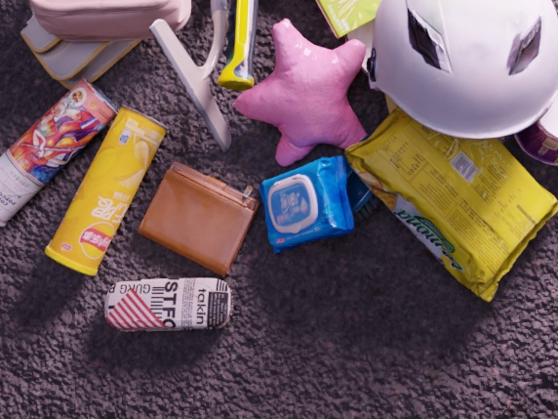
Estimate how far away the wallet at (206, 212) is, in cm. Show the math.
Opposite edges: (155, 193), (245, 236)
True size across the view ≈ 12.8 cm
Apparent size = sqrt((245 - 155)^2 + (236 - 193)^2) = 100 px
Focal length ≈ 900 px
Distance from the camera = focal length * true size / apparent size = 900 * 12.8 / 100 = 115.2 cm
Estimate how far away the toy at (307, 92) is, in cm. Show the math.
Opposite edges: (286, 18), (286, 166)
True size across the view ≈ 18.8 cm
Apparent size = 166 - 18 = 148 px
Distance from the camera = focal length * true size / apparent size = 900 * 18.8 / 148 = 114.3 cm
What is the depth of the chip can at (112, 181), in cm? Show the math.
Opposite edges: (143, 115), (67, 267)
True size across the view ≈ 22.0 cm
Apparent size = sqrt((143 - 67)^2 + (267 - 115)^2) = 170 px
Distance from the camera = focal length * true size / apparent size = 900 * 22.0 / 170 = 116.5 cm
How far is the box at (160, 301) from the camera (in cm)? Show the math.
Opposite edges: (104, 306), (232, 302)
True size across the view ≈ 16.0 cm
Apparent size = sqrt((232 - 104)^2 + (306 - 302)^2) = 128 px
Distance from the camera = focal length * true size / apparent size = 900 * 16.0 / 128 = 112.5 cm
